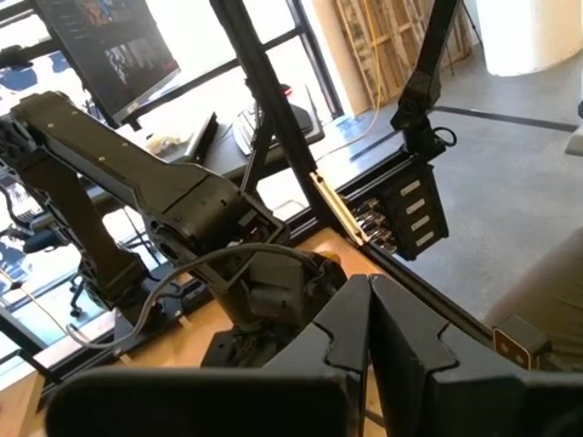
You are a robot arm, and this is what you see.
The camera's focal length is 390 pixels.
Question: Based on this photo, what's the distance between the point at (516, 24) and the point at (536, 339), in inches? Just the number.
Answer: 128.1

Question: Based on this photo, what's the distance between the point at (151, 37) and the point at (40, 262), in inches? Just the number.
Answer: 89.0

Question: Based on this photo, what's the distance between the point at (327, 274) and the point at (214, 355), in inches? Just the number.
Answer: 8.0

